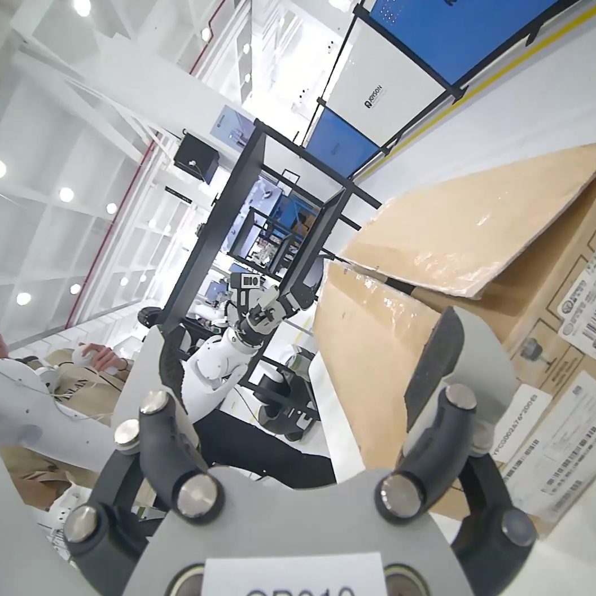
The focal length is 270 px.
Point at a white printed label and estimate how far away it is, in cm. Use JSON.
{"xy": [590, 423], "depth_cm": 16.3}
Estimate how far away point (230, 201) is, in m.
0.907
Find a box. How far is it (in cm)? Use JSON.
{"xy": [562, 249], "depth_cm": 13.2}
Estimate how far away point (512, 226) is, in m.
0.156
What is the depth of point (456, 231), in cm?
20.4
